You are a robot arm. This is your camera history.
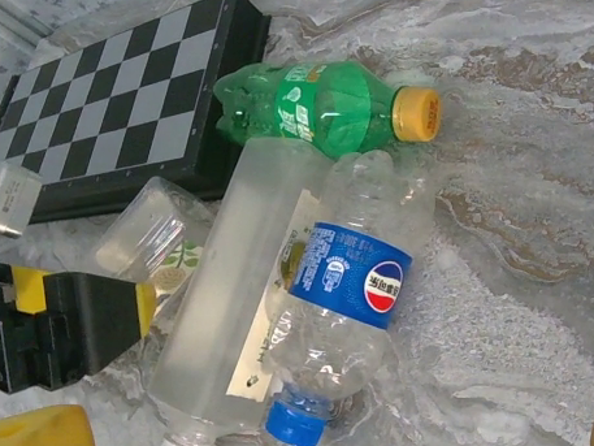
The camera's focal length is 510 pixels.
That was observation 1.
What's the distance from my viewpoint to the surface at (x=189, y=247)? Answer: 34.7 centimeters
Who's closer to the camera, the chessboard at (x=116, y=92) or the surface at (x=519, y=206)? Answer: The surface at (x=519, y=206)
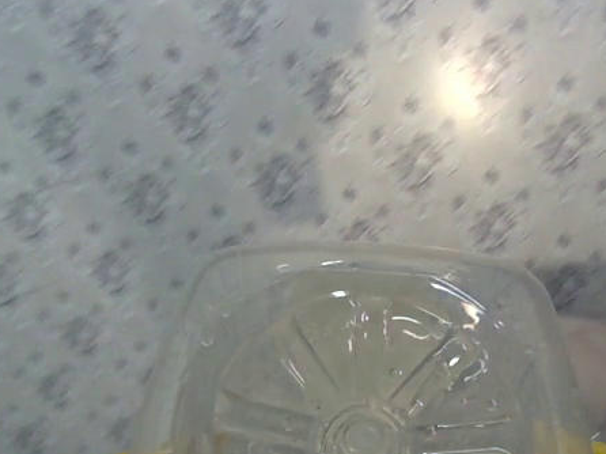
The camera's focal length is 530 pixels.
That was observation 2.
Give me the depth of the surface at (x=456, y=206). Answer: 43.5 centimeters
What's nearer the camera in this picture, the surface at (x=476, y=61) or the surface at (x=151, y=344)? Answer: The surface at (x=476, y=61)
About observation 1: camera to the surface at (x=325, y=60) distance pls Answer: 39.9 centimeters
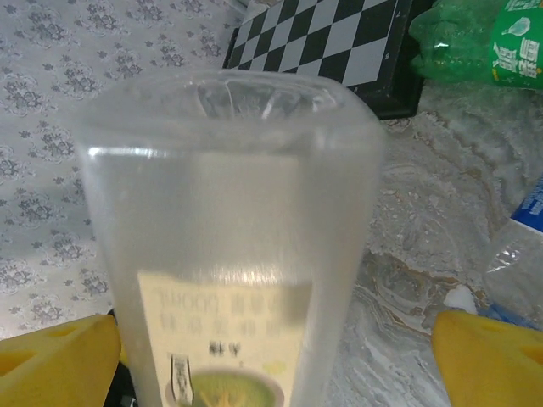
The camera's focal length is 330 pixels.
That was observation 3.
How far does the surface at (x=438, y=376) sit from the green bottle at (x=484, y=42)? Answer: 21.9 centimeters
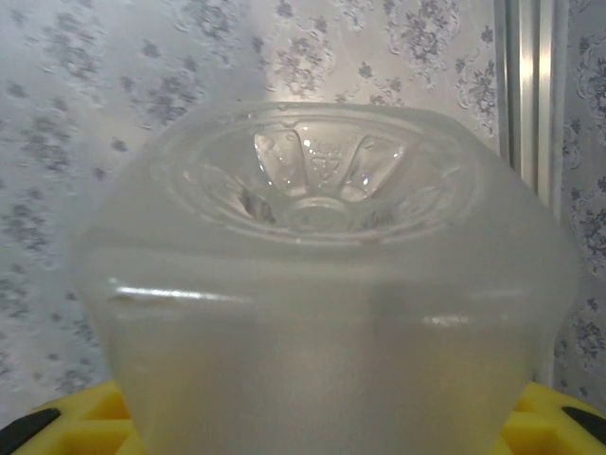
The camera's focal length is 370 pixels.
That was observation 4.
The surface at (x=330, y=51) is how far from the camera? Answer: 32.3 centimeters
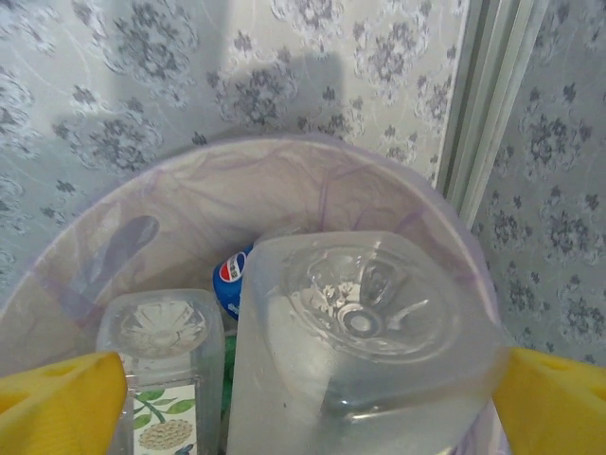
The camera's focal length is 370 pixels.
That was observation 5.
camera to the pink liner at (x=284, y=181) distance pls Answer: 27.8 centimeters
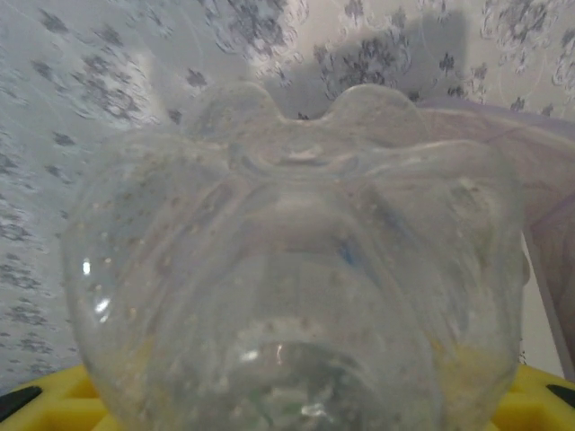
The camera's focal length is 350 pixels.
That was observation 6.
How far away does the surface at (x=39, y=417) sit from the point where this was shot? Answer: 5.5 centimeters
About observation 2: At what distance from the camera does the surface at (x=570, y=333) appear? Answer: 39.3 centimeters
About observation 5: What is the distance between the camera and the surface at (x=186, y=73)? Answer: 26.4 centimeters
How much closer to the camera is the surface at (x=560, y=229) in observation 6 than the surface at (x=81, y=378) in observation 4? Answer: 25.2 centimeters
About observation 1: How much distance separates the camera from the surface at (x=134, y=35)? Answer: 49.9 centimeters
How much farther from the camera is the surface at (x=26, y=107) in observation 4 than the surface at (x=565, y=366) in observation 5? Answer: 23.2 centimeters
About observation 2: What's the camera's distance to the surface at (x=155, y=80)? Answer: 43.3 centimeters
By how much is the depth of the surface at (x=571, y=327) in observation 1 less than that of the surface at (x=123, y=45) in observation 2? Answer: 19.4 centimeters
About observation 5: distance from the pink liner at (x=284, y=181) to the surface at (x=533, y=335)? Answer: 34.9 centimeters
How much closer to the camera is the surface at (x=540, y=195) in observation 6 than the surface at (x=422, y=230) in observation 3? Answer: 8.0 centimeters
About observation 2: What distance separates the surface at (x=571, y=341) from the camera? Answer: 39.5 centimeters
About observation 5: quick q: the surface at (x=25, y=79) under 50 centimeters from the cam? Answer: Yep
